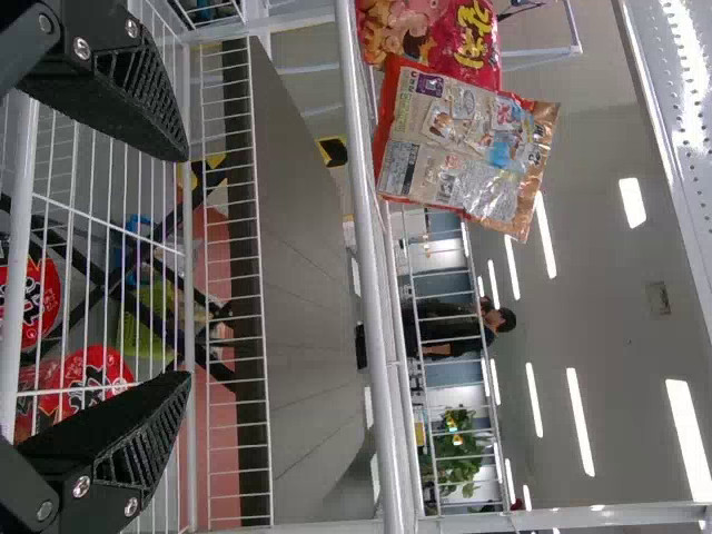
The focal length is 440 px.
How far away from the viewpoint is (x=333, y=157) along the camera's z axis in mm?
1752
